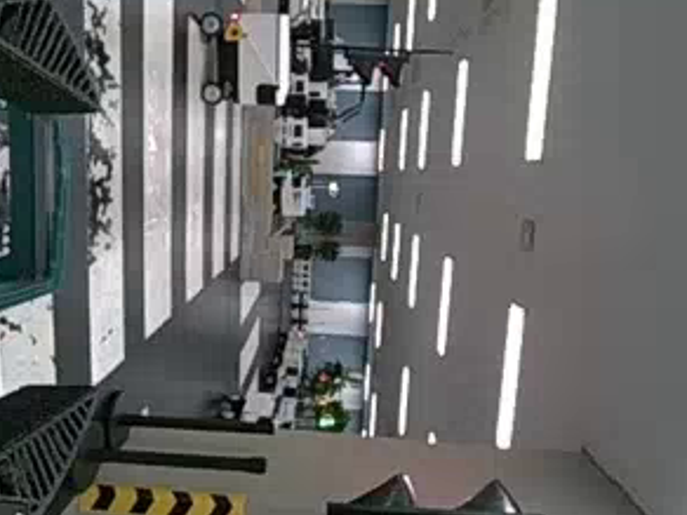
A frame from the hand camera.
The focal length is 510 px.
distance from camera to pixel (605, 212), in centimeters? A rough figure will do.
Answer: 306 cm
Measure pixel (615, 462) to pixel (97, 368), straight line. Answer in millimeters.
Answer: 2734 mm
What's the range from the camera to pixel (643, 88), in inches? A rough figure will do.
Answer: 109 in
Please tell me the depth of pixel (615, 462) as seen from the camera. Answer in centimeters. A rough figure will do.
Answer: 286 cm
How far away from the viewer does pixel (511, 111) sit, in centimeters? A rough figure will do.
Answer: 462 cm
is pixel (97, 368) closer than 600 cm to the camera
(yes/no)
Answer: yes
